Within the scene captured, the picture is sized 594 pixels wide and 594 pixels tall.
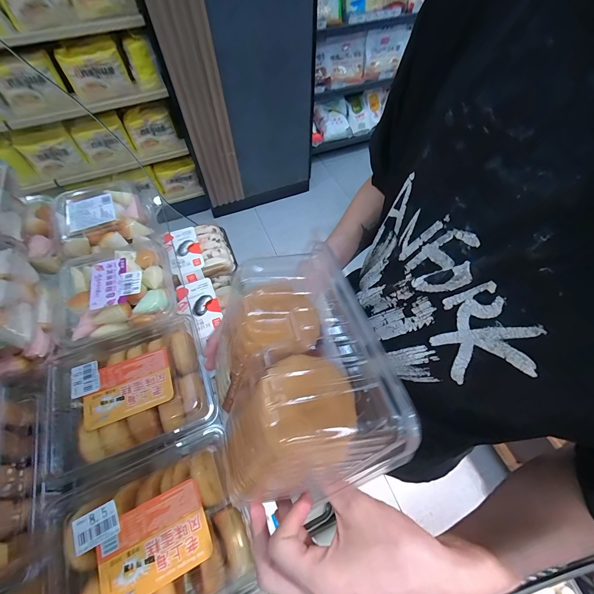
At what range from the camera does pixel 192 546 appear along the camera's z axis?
0.904ft

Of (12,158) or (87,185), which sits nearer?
(12,158)

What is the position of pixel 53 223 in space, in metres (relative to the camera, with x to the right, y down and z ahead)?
(-0.438, -0.132, 0.522)

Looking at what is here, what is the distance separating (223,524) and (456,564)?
21.4cm

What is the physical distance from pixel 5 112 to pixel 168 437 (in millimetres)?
1378

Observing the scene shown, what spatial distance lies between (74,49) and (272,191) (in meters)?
0.977

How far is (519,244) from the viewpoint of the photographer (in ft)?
0.592

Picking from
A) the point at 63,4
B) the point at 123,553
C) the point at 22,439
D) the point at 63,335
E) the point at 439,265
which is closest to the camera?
the point at 439,265

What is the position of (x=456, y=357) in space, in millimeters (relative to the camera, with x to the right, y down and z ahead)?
(131, 50, 238)

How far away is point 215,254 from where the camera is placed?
0.646 meters

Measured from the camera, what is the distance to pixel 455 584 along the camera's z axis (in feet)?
0.589

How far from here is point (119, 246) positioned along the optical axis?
477mm

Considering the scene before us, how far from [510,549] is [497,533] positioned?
0.037ft

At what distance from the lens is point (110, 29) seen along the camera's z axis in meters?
0.961

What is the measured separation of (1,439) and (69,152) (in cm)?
132.8

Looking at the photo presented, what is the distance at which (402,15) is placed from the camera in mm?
1461

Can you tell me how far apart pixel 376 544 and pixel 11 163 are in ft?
5.364

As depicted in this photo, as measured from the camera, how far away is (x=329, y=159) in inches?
71.22

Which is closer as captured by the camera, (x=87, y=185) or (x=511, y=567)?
(x=511, y=567)

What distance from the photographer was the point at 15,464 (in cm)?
30.8

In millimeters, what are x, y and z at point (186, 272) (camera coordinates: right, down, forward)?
(-235, -51, 617)

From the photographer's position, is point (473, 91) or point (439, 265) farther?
point (439, 265)

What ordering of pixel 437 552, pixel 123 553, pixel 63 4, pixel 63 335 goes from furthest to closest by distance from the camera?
pixel 63 4 → pixel 63 335 → pixel 123 553 → pixel 437 552
